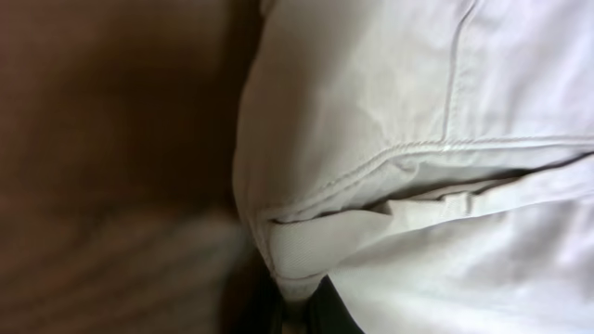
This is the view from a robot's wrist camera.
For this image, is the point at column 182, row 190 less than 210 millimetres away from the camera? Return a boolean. true
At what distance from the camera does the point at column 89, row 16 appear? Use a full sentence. The camera is separated from the point at column 89, row 16 by 92 millimetres.
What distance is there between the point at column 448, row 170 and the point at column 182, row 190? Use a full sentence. The straight-line distance between the point at column 448, row 170 and the point at column 182, row 190 is 98 millimetres.
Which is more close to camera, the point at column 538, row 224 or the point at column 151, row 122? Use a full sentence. Between the point at column 538, row 224 and the point at column 151, row 122, the one that comes first in depth is the point at column 151, row 122.
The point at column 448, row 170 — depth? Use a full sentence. From the look of it, the point at column 448, row 170 is 112 millimetres from the camera.
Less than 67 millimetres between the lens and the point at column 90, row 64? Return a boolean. false
